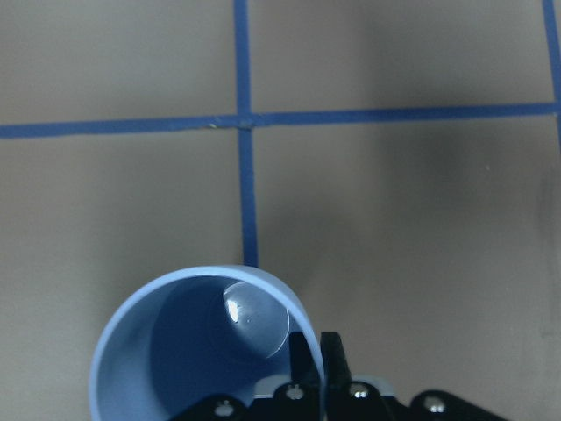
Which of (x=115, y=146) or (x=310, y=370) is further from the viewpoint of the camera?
(x=115, y=146)

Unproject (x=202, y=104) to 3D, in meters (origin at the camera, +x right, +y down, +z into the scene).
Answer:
(-0.057, -0.071, 0.277)

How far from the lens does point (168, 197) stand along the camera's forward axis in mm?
272

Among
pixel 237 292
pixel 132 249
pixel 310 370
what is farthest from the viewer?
pixel 132 249

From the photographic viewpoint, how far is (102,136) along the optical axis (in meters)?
0.269

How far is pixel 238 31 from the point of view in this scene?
281 mm

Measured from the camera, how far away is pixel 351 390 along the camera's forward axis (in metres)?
0.120

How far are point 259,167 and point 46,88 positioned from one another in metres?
0.148

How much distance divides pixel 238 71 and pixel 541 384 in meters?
0.312

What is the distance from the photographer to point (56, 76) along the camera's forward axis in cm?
26.6

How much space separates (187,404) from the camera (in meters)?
0.193

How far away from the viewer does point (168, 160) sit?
27.3 centimetres

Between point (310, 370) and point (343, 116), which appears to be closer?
point (310, 370)

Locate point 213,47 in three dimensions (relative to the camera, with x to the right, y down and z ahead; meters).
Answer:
(-0.050, -0.110, 0.279)

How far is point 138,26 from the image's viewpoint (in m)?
0.274

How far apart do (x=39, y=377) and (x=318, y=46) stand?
0.287 meters

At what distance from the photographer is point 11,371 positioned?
258mm

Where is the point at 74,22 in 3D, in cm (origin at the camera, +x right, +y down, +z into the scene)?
(-14.1, -12.3, 26.9)

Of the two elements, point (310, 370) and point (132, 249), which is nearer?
point (310, 370)

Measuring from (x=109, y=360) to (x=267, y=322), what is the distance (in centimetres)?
10.2

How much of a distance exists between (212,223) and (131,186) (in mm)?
58

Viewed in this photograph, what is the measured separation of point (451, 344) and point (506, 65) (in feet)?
0.683

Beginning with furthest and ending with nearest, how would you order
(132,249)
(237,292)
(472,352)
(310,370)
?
(472,352), (132,249), (237,292), (310,370)
